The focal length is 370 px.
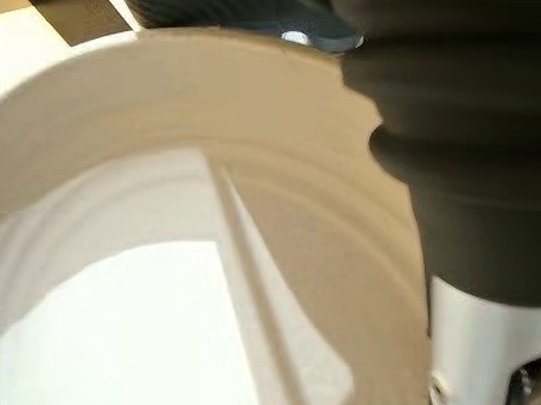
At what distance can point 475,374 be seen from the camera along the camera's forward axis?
9.0 centimetres

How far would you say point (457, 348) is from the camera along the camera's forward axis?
91 millimetres

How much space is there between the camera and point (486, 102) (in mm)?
68

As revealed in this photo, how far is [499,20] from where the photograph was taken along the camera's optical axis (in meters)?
0.076

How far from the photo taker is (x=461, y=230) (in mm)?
78

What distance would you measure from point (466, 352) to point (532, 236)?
34 millimetres

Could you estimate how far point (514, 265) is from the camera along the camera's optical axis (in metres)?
0.076

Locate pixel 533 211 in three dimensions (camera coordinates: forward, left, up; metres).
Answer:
(0.071, -0.051, -0.002)

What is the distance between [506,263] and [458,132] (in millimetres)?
29

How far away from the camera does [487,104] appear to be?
0.068 metres

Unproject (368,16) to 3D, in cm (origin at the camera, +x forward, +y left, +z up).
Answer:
(7.6, -2.0, 3.7)

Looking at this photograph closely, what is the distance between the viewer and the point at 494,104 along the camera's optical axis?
68 millimetres

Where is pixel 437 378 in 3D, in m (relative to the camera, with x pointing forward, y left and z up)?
(0.098, -0.045, -0.047)

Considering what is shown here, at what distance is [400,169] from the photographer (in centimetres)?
8.1

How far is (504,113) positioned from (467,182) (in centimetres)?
1.4
